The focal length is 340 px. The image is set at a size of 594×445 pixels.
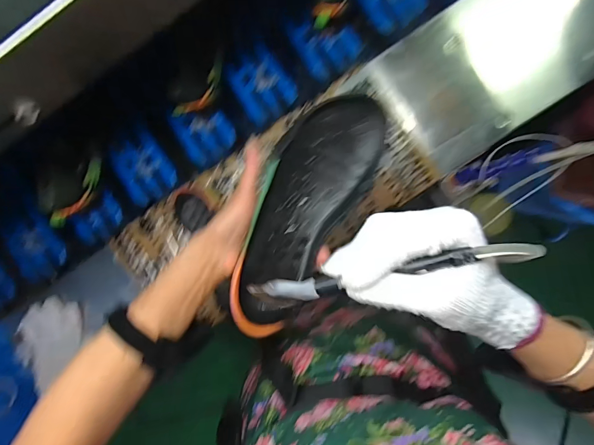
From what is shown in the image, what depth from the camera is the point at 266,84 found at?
61.7cm

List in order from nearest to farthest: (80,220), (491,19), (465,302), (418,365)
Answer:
(465,302) → (418,365) → (80,220) → (491,19)

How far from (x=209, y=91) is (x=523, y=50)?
3.135 ft

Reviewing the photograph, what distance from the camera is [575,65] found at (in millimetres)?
883

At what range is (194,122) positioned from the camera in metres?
0.635

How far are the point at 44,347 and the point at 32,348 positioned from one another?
0.038 meters

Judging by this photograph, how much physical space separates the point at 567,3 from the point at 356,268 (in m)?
1.064

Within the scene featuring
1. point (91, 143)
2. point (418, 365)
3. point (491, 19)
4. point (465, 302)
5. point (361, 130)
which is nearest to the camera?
point (465, 302)

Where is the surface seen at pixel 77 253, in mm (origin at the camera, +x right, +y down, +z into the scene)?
(-443, 62, 678)

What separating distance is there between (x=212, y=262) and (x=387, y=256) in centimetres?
18.2

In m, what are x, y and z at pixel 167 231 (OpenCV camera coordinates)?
(-0.238, 0.017, 0.618)

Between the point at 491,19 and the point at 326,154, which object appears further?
the point at 491,19

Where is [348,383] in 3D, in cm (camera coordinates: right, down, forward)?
(5.3, 16.6, 34.5)

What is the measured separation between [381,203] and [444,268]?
1.167ft

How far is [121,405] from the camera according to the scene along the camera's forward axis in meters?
0.295

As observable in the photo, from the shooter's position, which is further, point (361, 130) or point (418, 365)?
point (418, 365)

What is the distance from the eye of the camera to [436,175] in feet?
1.879

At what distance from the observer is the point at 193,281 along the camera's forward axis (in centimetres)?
33.1

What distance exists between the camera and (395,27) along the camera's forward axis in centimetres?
60.8

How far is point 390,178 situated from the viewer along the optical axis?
582 millimetres

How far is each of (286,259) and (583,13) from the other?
3.364 ft

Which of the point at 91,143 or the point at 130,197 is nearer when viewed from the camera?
the point at 91,143

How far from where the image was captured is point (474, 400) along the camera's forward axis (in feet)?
1.223
